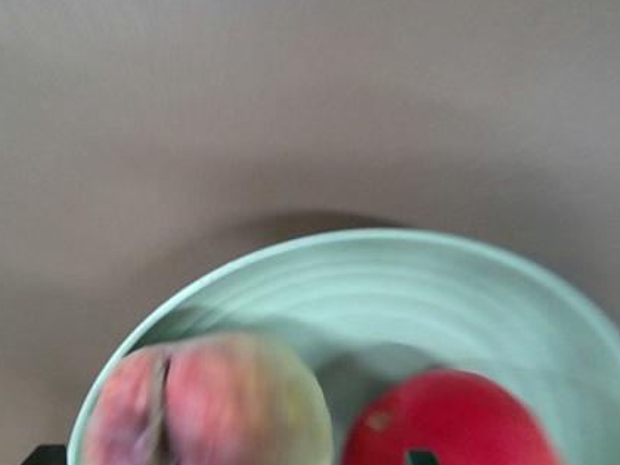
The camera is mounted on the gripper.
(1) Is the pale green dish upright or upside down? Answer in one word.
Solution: Upright
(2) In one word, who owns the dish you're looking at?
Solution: Unknown
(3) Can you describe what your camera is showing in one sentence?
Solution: A pale green dish holding a blurry pink-and-yellow peach-like fruit and a smooth, round red object sits on a plain brownish-grey surface.
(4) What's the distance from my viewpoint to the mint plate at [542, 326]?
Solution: 22.0 centimetres.
